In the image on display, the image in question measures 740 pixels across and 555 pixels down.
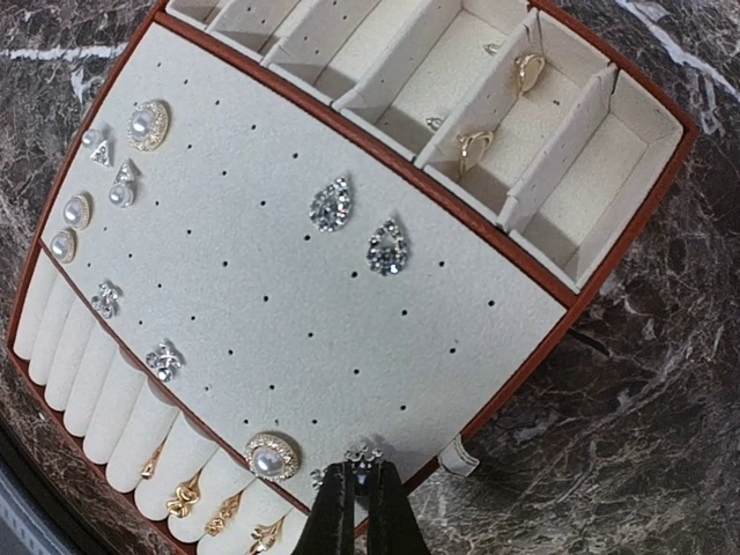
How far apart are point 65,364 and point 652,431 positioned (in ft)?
0.688

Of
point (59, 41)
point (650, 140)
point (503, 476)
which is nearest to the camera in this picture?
point (650, 140)

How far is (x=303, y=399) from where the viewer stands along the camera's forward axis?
0.097 metres

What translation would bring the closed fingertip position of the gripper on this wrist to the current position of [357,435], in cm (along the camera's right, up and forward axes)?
(-0.1, 1.2, 0.2)

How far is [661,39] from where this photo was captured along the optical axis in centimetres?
8.8

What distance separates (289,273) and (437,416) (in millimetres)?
50

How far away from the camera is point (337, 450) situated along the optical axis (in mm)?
97

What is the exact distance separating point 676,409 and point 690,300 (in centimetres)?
3.8

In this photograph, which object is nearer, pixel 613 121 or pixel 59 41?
pixel 613 121

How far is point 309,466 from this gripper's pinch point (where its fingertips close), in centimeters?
1.5

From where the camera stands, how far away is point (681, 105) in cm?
9.0

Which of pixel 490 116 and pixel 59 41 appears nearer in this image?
pixel 490 116

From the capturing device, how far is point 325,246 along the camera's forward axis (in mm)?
93

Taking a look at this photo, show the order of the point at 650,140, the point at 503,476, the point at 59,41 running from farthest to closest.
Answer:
the point at 59,41
the point at 503,476
the point at 650,140

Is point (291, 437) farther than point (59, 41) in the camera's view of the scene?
No

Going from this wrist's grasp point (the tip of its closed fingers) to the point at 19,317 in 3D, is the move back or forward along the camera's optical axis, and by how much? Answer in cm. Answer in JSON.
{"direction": "forward", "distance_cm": 2.9}

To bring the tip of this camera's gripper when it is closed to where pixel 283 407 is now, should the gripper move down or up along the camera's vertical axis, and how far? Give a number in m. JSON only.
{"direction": "up", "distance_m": 0.018}

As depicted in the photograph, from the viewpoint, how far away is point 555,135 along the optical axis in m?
0.080

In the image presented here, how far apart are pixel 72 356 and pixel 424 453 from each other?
0.407 ft

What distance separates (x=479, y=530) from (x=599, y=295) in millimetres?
89

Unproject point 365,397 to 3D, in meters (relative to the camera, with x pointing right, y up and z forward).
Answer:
(0.002, -0.029, 0.094)

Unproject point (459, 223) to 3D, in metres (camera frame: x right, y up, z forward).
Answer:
(0.022, 0.012, 0.086)

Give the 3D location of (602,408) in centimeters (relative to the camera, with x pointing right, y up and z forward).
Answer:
(7.7, -4.1, 10.4)

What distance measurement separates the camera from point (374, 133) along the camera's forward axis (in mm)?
90

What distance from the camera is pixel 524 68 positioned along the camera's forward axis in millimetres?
83

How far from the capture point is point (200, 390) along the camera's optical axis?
10.3cm

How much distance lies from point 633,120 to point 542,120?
27 mm
